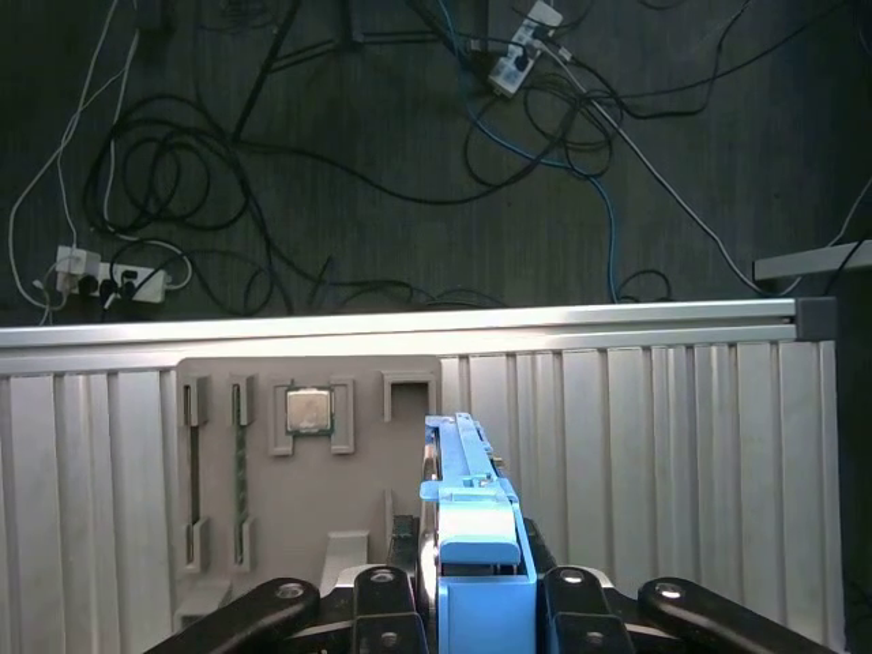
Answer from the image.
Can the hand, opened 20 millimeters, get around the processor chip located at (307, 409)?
Nope
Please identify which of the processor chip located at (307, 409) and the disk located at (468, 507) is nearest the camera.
disk
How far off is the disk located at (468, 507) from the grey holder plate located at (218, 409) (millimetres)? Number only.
339
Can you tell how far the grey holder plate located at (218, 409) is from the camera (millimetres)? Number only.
416
